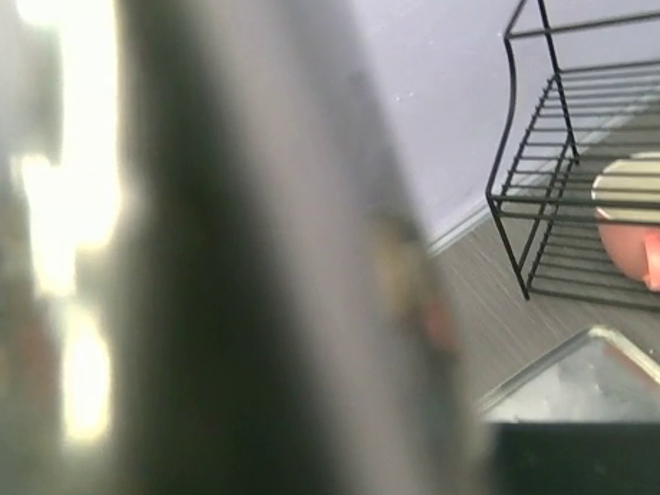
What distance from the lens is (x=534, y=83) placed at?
2.317 feet

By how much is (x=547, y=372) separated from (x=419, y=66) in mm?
348

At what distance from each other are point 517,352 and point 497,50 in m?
0.338

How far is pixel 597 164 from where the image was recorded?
67.8 centimetres

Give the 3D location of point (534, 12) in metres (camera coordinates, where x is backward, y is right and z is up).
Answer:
(-0.649, 0.226, 0.261)

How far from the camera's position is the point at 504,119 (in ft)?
2.356

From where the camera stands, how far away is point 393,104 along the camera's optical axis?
25.46 inches

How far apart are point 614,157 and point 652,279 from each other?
247mm

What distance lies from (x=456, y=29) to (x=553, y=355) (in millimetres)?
356

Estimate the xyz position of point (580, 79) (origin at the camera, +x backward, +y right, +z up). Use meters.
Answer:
(-0.731, 0.312, 0.209)

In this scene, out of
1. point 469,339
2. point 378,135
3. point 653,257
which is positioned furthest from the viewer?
point 378,135

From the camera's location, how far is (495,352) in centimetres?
59.3

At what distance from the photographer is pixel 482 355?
59.7 centimetres

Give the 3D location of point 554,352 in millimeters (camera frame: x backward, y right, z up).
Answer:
(-563, 220, -103)

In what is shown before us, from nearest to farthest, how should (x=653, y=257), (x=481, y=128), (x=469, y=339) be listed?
(x=653, y=257) < (x=469, y=339) < (x=481, y=128)

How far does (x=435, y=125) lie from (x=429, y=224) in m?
0.140

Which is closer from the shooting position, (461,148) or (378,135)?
(378,135)

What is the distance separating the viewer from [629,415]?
499 millimetres

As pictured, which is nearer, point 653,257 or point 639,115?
point 653,257

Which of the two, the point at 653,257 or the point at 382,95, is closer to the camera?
the point at 653,257

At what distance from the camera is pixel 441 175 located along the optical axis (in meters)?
0.728

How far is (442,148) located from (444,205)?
8.5 centimetres

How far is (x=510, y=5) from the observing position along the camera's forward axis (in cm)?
63.3
